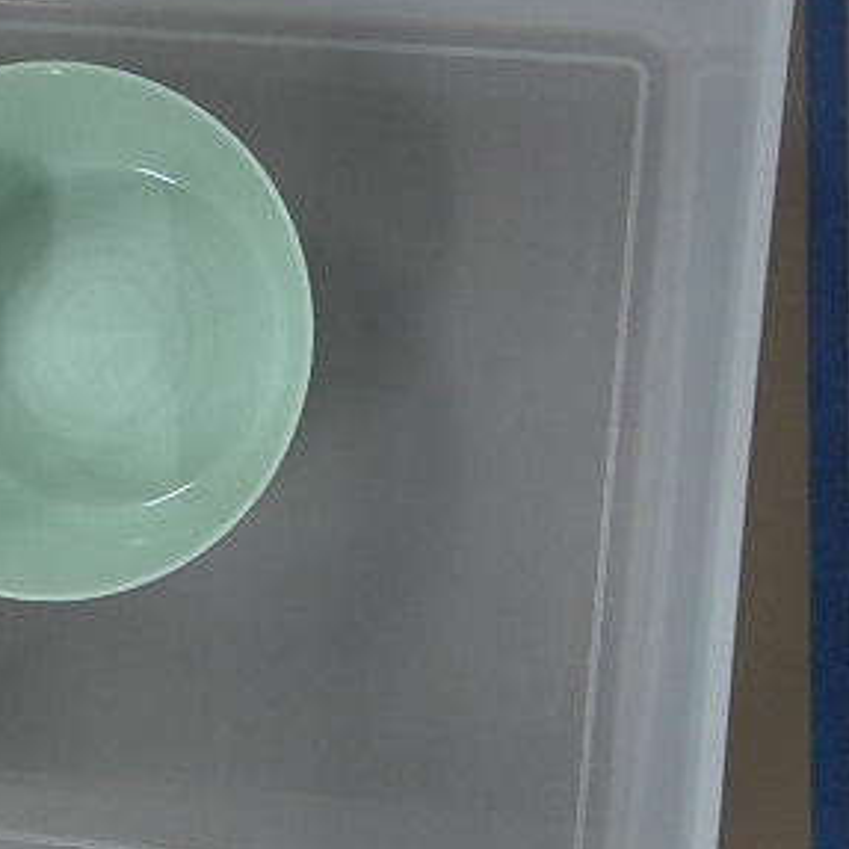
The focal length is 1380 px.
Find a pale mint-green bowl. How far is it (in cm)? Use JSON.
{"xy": [54, 303], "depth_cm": 34.9}
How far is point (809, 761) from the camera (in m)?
0.33
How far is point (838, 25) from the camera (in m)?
0.33
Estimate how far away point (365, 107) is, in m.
0.34
